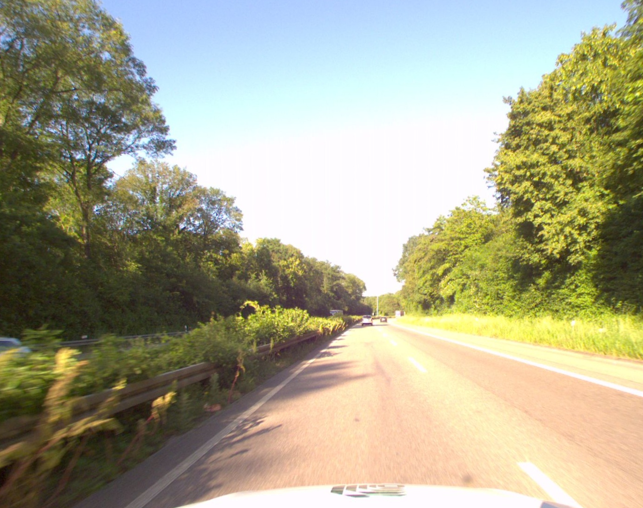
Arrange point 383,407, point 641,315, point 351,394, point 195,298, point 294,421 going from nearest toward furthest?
1. point 294,421
2. point 383,407
3. point 351,394
4. point 641,315
5. point 195,298

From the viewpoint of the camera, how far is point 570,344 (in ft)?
57.5

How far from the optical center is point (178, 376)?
719cm

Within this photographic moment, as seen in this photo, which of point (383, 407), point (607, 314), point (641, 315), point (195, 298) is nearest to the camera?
point (383, 407)

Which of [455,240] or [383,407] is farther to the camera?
[455,240]

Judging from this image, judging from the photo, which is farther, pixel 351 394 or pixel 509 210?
pixel 509 210

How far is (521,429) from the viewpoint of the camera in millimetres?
5410

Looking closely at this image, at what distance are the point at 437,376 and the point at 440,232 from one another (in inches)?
2116

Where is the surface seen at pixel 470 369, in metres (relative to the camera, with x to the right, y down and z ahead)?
(4.16, 3.17, 11.88)

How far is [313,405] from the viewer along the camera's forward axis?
7.51 m

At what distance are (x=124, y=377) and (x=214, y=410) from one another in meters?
2.85

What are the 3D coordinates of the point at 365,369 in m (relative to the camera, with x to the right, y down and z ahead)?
(1.31, 3.29, 12.61)

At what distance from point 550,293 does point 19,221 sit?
31.3 m

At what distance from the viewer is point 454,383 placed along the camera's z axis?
9.48 metres

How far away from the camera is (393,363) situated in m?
14.2

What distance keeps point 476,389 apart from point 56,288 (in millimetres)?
30588

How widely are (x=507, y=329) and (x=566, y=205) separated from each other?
302 inches

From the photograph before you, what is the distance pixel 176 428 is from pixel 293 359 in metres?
9.92

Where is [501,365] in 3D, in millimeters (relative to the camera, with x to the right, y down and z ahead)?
(5396, 3274, 12703)

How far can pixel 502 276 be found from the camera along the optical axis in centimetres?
3660

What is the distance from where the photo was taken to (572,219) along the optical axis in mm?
22729

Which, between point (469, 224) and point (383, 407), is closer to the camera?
point (383, 407)

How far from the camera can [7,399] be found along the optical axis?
3.72 meters
